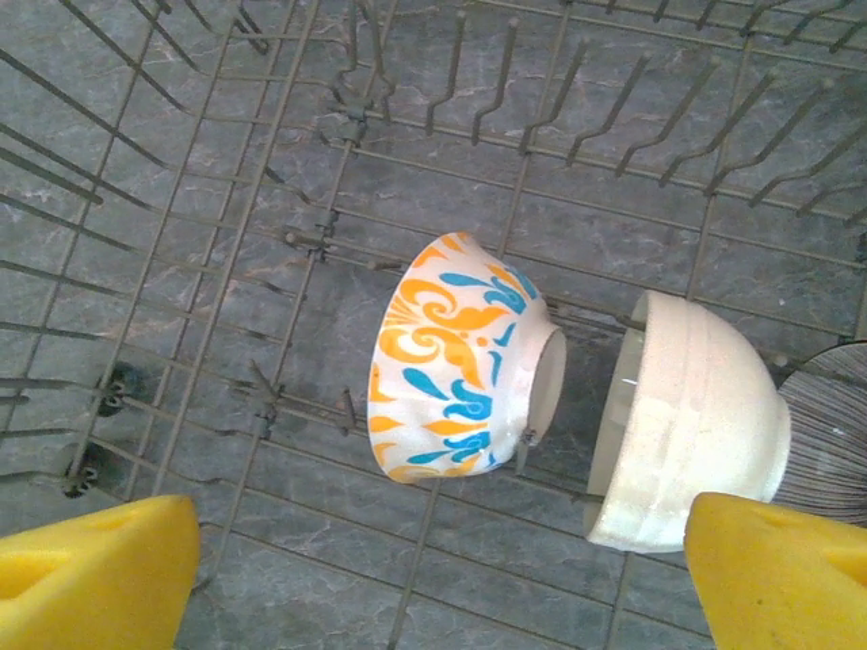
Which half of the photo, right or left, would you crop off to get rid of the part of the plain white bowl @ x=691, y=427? Right
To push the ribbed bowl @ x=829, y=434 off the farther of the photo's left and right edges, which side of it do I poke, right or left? Right
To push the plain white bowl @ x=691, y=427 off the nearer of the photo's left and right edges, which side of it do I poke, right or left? Left
